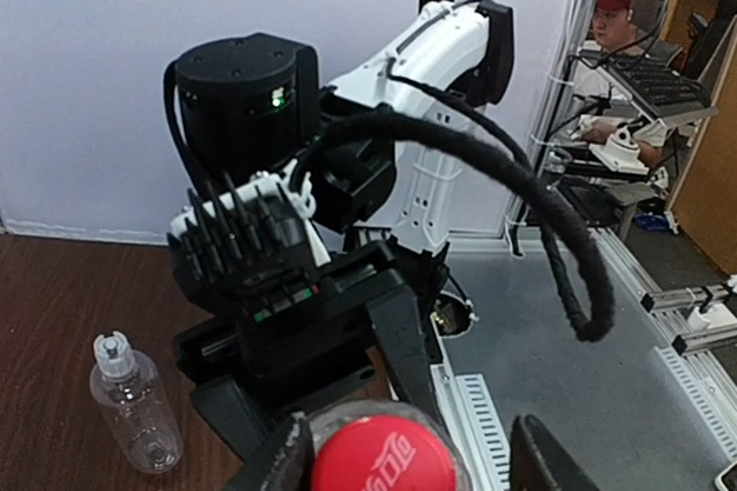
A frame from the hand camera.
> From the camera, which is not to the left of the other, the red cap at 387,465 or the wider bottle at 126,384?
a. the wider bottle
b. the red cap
b
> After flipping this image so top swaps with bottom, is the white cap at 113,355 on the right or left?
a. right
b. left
b
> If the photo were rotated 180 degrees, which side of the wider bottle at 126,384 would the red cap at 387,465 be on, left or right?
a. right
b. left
b
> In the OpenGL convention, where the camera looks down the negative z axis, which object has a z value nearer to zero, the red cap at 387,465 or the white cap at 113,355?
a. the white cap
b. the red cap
b
